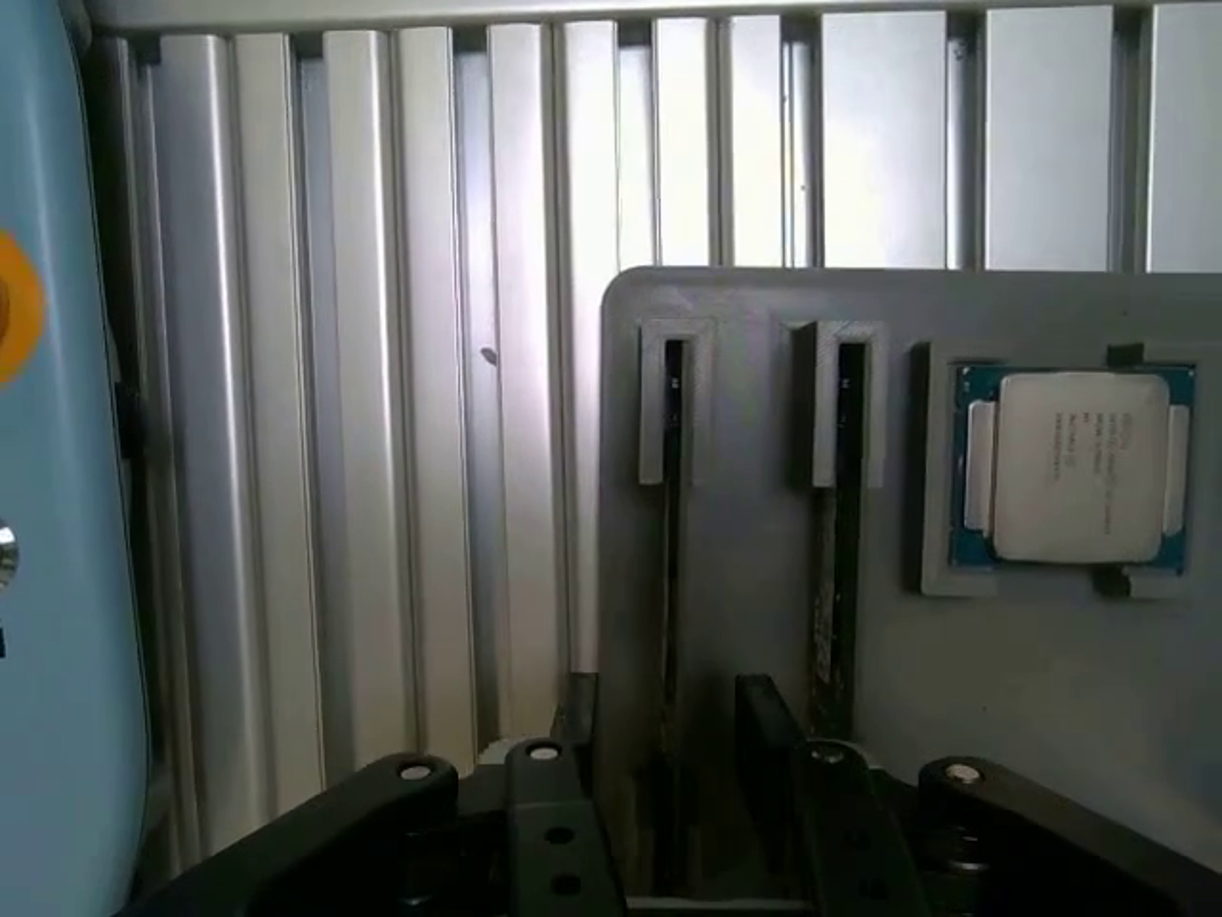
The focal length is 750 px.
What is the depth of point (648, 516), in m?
0.182
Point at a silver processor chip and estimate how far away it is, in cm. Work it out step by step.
Pixel: (1079, 482)
Endpoints: (1075, 562), (1085, 373)
Apparent size = √((1085 − 1075)² + (562 − 373)²) = 189 px
Actual size ≈ 4.2 cm
Depth = focal length × actual size / apparent size = 750 × 4.2 / 189 = 16.7 cm
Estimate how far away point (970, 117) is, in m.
0.184
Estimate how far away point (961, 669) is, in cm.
18.2
